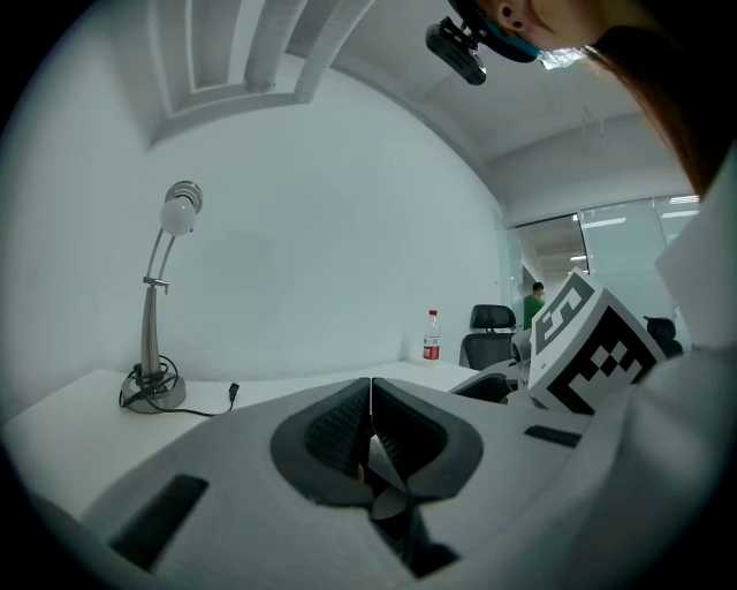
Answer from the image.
<question>Straight-line distance, the point at [370, 191] to the point at [500, 191]?
1. 10781 mm
2. 1332 mm
3. 5370 mm
4. 2675 mm</question>
<answer>4</answer>
<question>How far away does the point at [234, 225] sit from the point where this was shot?
1. 97 mm
2. 200 mm
3. 47 mm
4. 411 mm</question>
<answer>4</answer>
<question>Does the camera see the point at [405, 400] at a greater distance than the point at [454, 358]?
1. No
2. Yes</question>
<answer>1</answer>
<question>What's the z-distance of the point at [485, 163] from the camera?
1. 666 mm
2. 1174 mm
3. 2071 mm
4. 377 mm</question>
<answer>3</answer>
<question>From the camera's point of view, is the point at [370, 191] or the point at [403, 204] farther away?
1. the point at [370, 191]
2. the point at [403, 204]</question>
<answer>2</answer>
<question>Range to the point at [500, 191]?
1. 3363 mm
2. 2053 mm
3. 5508 mm</question>
<answer>2</answer>
